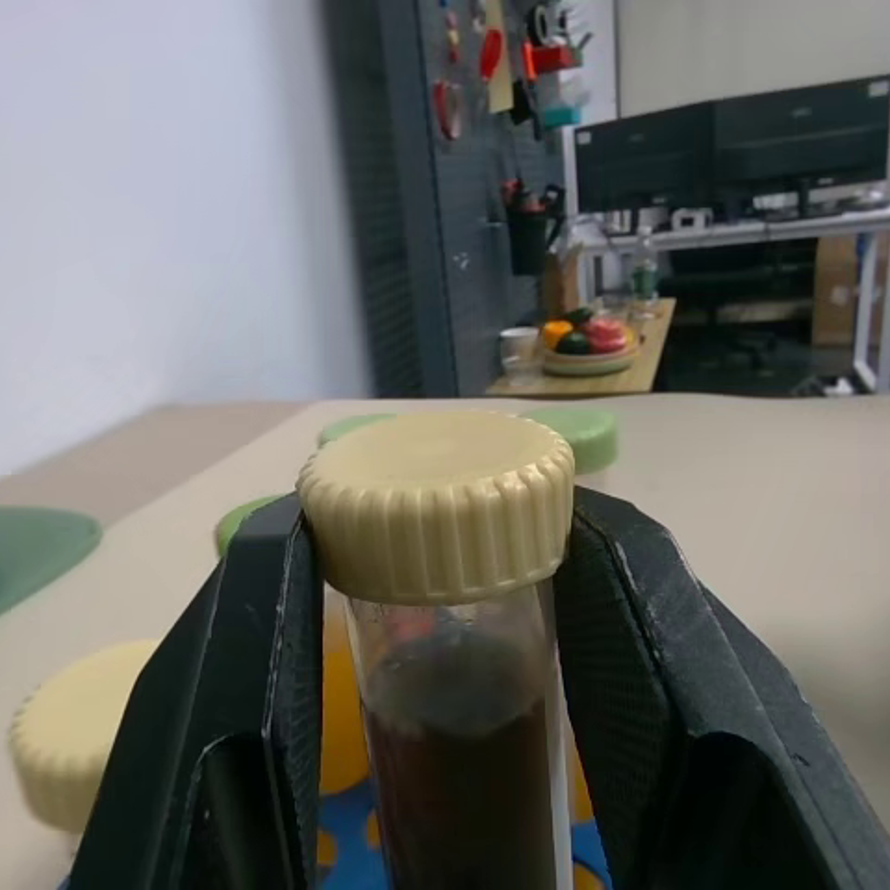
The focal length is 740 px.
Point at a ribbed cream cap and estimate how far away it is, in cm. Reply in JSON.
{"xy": [438, 508], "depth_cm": 7.4}
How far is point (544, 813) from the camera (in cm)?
9.0
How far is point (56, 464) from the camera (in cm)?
69.6
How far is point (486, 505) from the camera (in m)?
0.074
